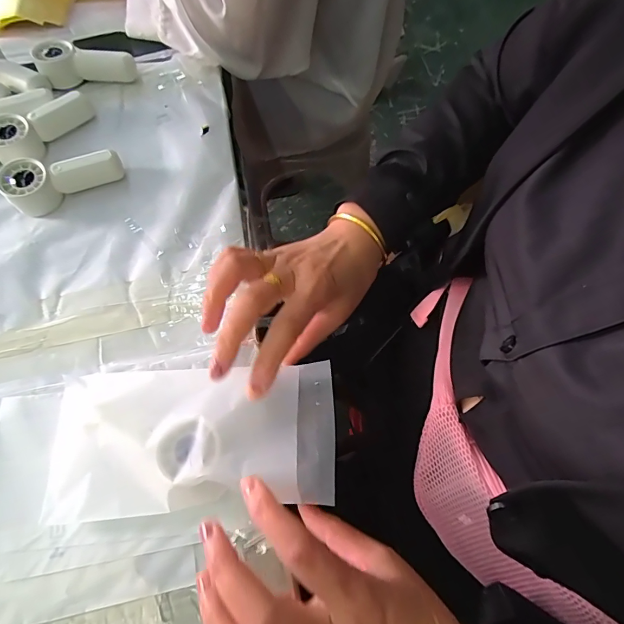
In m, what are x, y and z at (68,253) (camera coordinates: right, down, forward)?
(-0.234, -0.056, 0.373)

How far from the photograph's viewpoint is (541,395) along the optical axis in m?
0.199

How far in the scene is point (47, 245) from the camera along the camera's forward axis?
37.6 cm

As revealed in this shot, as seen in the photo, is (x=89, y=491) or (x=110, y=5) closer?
(x=89, y=491)

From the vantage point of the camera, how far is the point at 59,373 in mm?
327

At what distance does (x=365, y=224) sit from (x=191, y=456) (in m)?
0.225

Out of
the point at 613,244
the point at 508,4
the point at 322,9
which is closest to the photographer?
the point at 613,244

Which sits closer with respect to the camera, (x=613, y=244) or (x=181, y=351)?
(x=613, y=244)

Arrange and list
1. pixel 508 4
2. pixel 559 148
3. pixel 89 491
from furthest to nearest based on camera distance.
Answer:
pixel 508 4, pixel 89 491, pixel 559 148

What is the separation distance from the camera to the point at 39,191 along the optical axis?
37.7 centimetres

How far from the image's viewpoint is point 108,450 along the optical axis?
0.273 m

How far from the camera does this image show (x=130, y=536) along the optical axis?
0.277m

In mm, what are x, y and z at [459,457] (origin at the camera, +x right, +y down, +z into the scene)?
(117, 117, 321)

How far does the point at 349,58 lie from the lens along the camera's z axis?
1.971 feet

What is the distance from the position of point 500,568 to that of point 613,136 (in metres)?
0.311

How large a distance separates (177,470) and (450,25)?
1.912 meters

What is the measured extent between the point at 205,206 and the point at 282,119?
1.399ft

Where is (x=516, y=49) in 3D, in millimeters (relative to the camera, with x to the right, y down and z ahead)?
(160, -206, 317)

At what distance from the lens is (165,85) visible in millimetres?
469

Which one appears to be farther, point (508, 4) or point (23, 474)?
point (508, 4)

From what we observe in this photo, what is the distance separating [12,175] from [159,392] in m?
0.274

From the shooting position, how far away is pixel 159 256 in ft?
1.217

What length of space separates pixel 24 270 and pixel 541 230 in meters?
0.418
